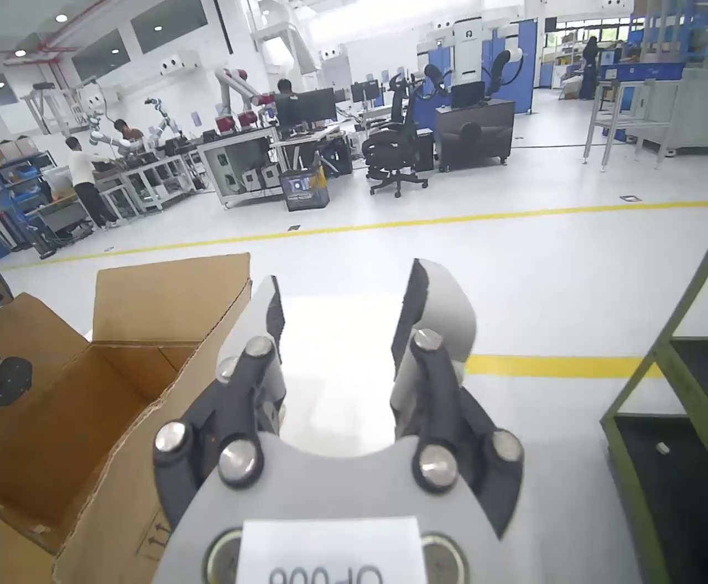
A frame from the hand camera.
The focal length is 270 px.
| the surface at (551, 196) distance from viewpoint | 218.8 cm |
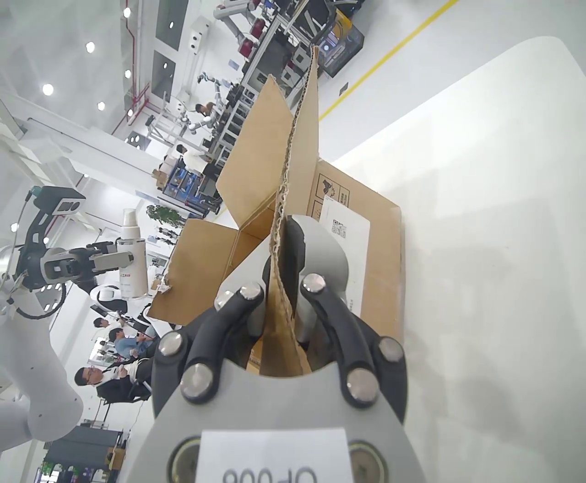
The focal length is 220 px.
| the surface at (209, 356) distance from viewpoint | 6.3 cm |
